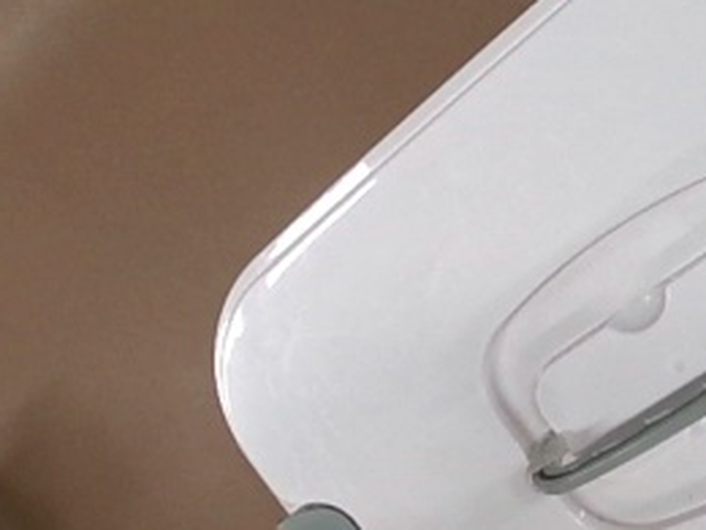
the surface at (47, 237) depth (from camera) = 24.7 inches.
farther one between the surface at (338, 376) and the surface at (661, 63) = The surface at (338, 376).
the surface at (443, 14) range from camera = 20.1 inches.
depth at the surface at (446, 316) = 14.7 inches.
